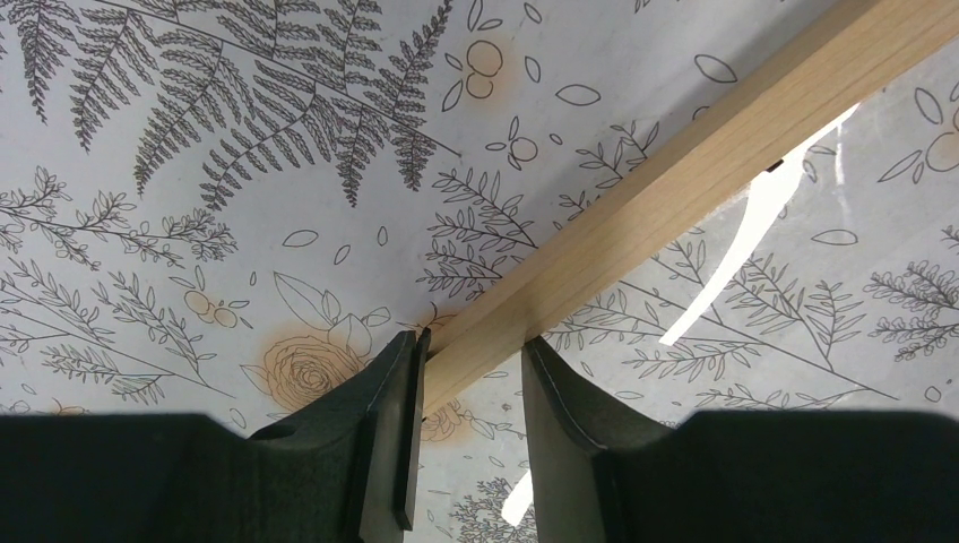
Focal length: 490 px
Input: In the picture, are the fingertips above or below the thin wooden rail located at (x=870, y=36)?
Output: Below.
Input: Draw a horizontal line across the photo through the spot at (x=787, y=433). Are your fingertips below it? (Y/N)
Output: N.
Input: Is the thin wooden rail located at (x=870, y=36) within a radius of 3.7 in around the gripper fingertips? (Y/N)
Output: N.
